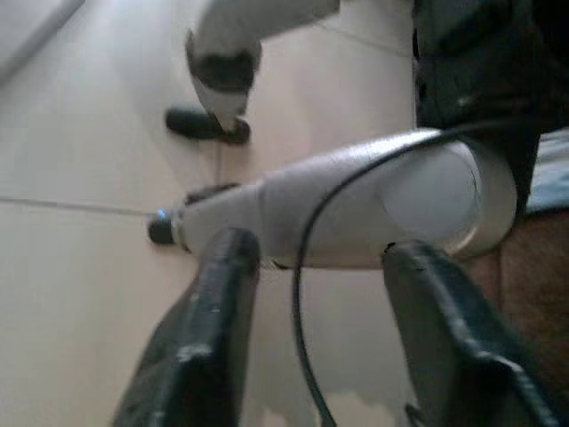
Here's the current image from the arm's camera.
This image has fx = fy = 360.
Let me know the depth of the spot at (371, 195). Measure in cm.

21.2

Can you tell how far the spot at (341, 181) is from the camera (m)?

0.220

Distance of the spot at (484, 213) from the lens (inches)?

7.5

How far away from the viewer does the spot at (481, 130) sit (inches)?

7.9

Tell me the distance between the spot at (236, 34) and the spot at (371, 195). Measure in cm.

32.6

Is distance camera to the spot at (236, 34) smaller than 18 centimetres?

no

